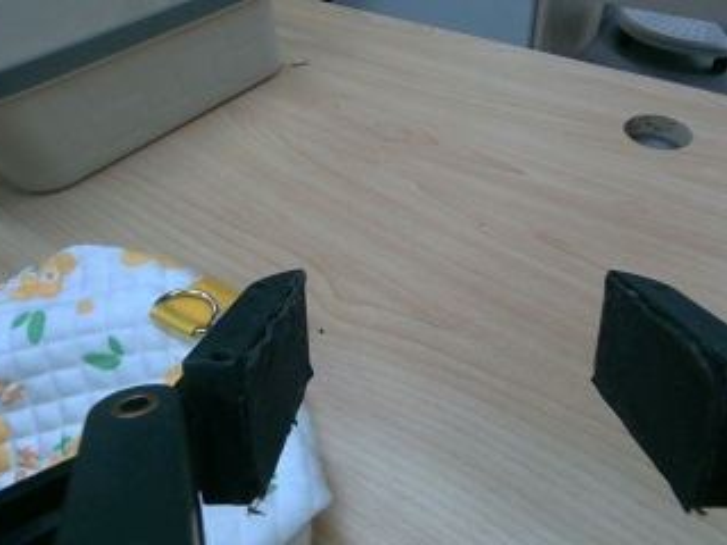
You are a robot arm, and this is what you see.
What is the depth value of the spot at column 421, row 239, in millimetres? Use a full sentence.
From the viewpoint of this photo, the spot at column 421, row 239 is 301 mm away.
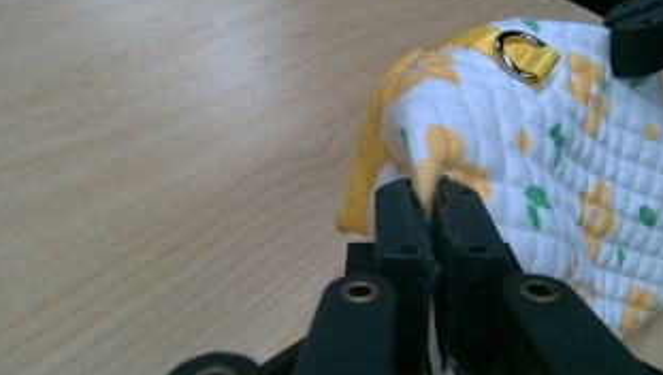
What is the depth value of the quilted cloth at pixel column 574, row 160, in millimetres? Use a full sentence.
From the viewpoint of this photo, the quilted cloth at pixel column 574, row 160 is 163 mm away.
